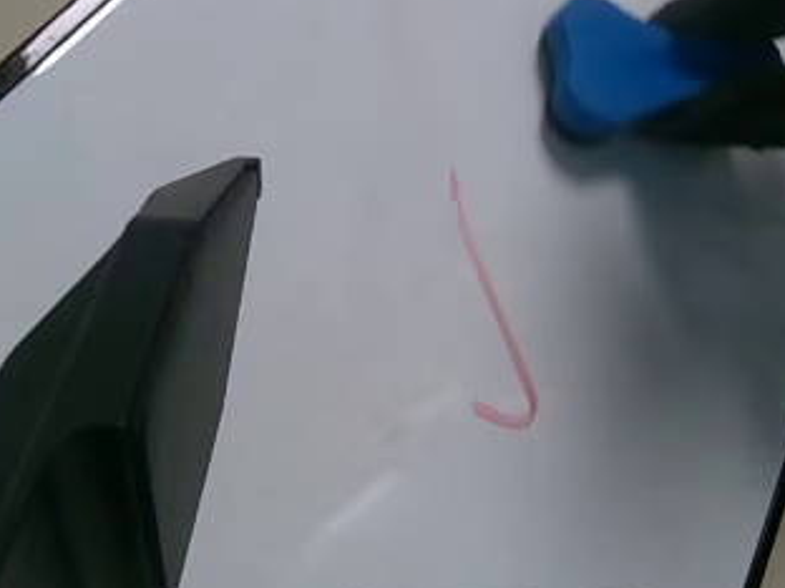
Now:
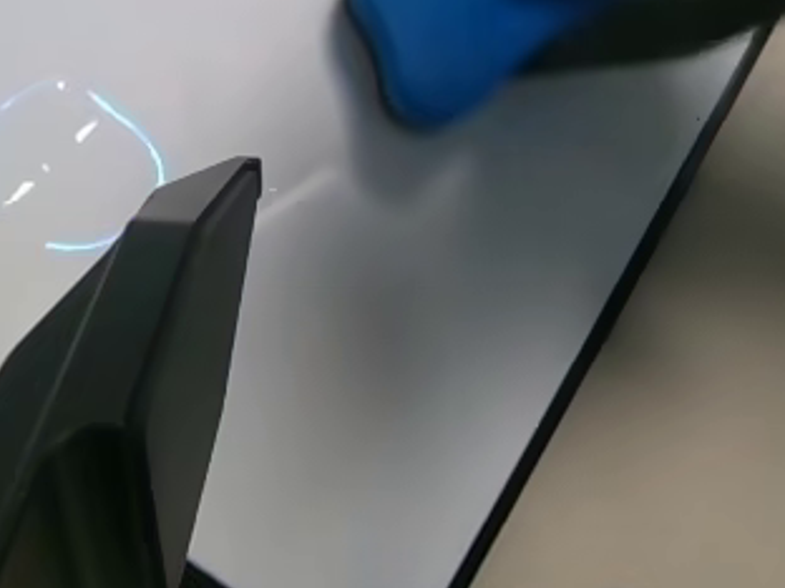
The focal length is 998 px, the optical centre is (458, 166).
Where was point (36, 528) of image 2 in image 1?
on the gripper
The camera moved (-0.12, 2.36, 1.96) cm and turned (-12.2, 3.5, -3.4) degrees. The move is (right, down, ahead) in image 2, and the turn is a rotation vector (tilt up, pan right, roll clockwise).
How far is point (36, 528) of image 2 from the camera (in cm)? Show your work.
In image 1: it moves with the camera, so can't triangulate
Estimated depth: about 7.1 cm
